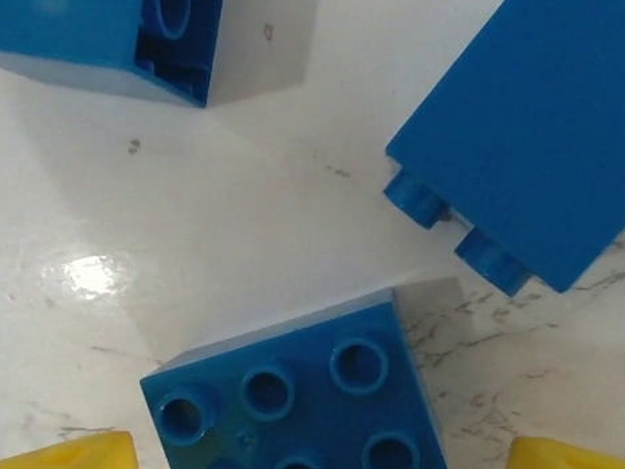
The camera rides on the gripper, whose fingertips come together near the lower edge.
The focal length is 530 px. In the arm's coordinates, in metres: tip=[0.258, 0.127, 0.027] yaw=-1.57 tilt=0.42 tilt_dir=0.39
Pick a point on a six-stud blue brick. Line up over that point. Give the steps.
Six-stud blue brick: pixel (299, 436)
Going straight down, the gripper lands at: (322, 462)
Error right in the image ≈ -0.003 m
Error up in the image ≈ 0.006 m
Image right, in the arm's axes = (cos(yaw), sin(yaw)) = (cos(-1.57), sin(-1.57)) = (0.001, -1.000)
Image up, in the arm's axes = (-sin(yaw), cos(yaw)) = (1.000, 0.001)
Move = error right · image right + error up · image up = -0.003 · (0.001, -1.000) + 0.006 · (1.000, 0.001) = (0.006, 0.003) m
New position = tip + move = (0.258, 0.127) + (0.006, 0.003) = (0.264, 0.130) m
Distance to move = √(0.006² + 0.003²) = 0.007 m
Lined up already (within 0.02 m)? 0.007 < 0.02, so yes
